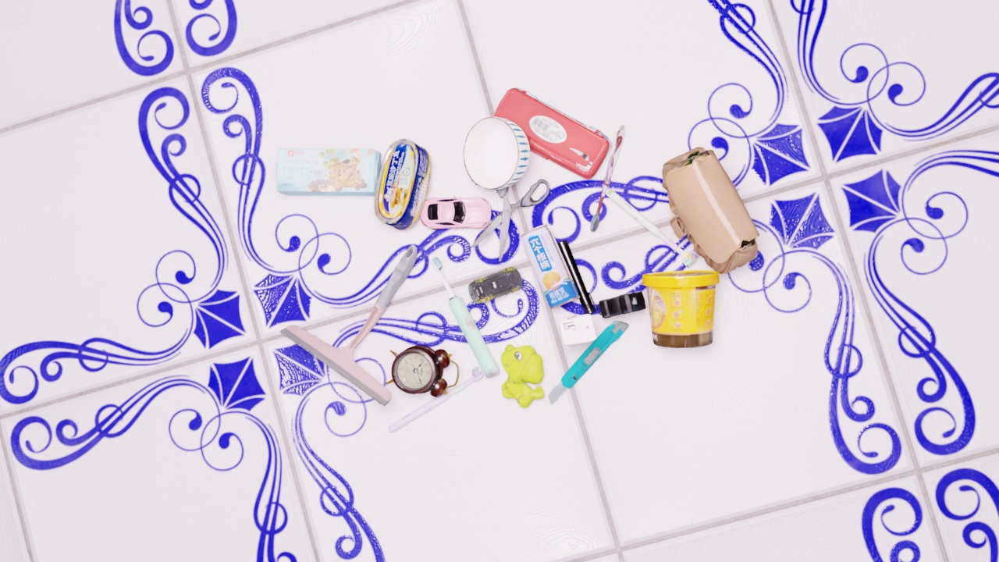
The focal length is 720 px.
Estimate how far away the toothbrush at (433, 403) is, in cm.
121.2
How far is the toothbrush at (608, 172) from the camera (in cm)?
120.4
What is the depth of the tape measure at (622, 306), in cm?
117.0
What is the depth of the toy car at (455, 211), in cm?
121.3
